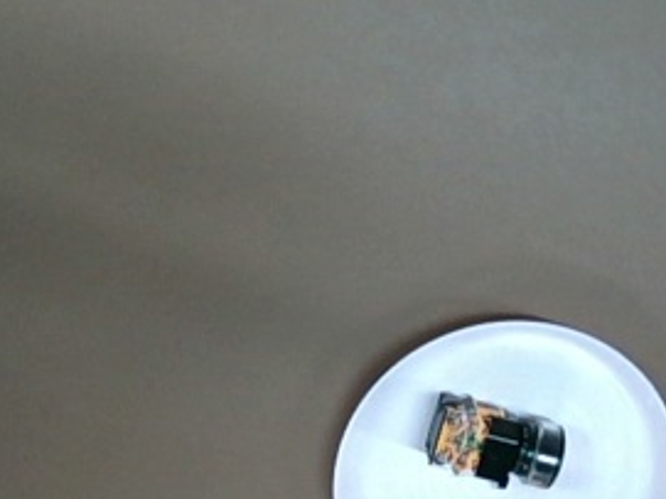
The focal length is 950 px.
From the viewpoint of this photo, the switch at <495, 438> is 47.9 cm away.
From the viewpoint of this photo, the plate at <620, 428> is 50.3 cm away.
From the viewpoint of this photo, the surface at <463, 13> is 47.2 cm away.
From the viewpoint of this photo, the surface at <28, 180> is 48.2 cm away.
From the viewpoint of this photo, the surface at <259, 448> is 51.0 cm away.
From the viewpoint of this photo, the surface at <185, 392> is 50.3 cm away.
